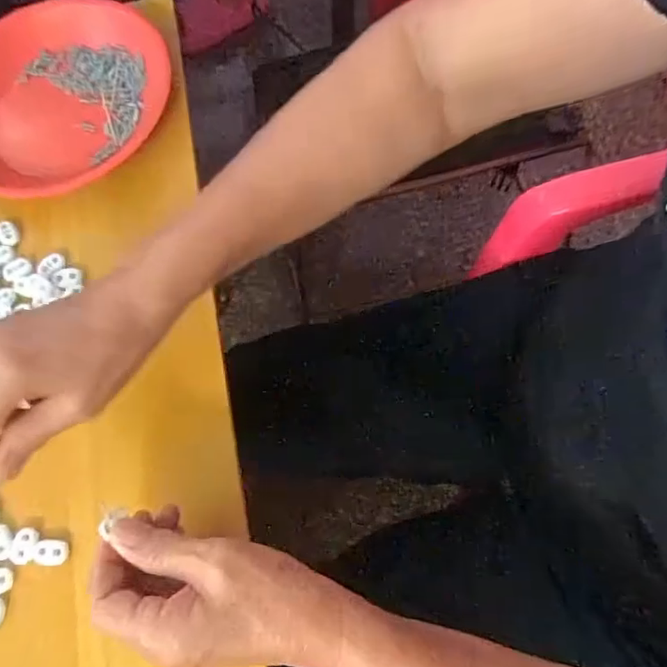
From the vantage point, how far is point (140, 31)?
0.46 metres

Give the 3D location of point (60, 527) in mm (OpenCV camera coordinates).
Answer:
(-180, 128, 333)

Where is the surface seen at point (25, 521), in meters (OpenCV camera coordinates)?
(-0.204, 0.124, 0.332)

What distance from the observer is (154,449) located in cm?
35.6

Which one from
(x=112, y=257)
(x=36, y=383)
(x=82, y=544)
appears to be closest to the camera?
(x=36, y=383)

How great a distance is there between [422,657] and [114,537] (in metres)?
0.16

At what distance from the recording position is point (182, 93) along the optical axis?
451mm

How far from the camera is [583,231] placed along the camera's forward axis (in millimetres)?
495

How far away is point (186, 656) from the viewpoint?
23.9cm

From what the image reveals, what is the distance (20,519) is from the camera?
1.087 ft

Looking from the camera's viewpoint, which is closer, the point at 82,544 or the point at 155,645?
the point at 155,645

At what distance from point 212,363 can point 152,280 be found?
89 mm

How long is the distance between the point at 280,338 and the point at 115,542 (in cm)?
31.8

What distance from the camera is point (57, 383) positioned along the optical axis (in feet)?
0.87

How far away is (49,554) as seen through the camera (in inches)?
12.60

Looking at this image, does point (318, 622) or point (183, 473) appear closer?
point (318, 622)

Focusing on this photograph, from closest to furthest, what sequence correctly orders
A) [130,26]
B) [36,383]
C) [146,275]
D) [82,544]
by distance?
1. [36,383]
2. [146,275]
3. [82,544]
4. [130,26]

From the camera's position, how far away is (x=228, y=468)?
1.162ft

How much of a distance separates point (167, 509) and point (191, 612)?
0.07 m

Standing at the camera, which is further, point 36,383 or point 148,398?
point 148,398

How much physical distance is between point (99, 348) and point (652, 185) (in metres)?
0.42

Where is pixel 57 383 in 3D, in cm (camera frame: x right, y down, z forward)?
(-14.3, 2.6, 26.5)

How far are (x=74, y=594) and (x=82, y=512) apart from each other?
5.1 centimetres
